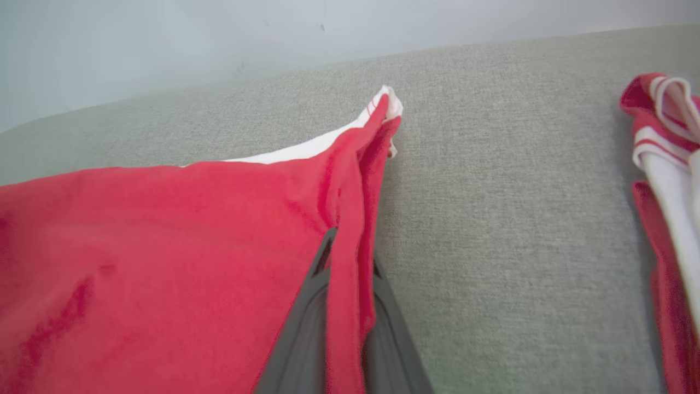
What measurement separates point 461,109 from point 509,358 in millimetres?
133

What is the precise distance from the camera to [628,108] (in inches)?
5.26

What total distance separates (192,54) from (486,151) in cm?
55.8

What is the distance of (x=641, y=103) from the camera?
131mm

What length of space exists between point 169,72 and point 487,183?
64.2 centimetres

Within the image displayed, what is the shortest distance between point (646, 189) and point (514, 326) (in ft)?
0.278

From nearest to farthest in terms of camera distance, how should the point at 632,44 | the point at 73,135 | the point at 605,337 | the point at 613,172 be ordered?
the point at 605,337
the point at 613,172
the point at 632,44
the point at 73,135

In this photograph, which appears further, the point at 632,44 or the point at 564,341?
the point at 632,44

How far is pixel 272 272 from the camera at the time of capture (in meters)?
0.119

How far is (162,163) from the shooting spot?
197 millimetres

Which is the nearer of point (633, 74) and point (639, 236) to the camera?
point (639, 236)

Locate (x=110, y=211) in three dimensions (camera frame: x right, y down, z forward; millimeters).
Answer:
(-142, 8, 155)

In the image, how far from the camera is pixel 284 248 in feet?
0.410

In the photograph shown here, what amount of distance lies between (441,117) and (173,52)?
551mm

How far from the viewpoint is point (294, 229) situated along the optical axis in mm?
128

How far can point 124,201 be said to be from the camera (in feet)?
0.509

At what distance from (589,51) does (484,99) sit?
89mm

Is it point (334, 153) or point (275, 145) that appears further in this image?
point (275, 145)

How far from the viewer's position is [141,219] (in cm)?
15.1

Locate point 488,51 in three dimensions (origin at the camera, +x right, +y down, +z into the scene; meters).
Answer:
(0.102, -0.108, 0.196)

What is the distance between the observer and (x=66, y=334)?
124 millimetres

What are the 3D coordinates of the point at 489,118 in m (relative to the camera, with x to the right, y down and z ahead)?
(0.083, -0.047, 0.159)

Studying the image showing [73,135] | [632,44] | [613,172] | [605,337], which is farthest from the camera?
[73,135]
